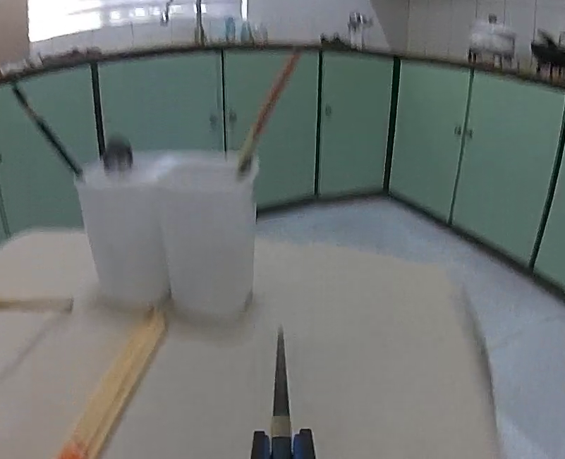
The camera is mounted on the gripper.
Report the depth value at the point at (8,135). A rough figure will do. Approximately 137 cm.
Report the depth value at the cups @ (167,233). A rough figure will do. Approximately 34 cm.
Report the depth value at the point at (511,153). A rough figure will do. Approximately 152 cm.
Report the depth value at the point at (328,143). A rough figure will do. Approximately 203 cm.
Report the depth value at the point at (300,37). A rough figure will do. Approximately 234 cm.
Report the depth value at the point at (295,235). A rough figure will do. Approximately 180 cm.
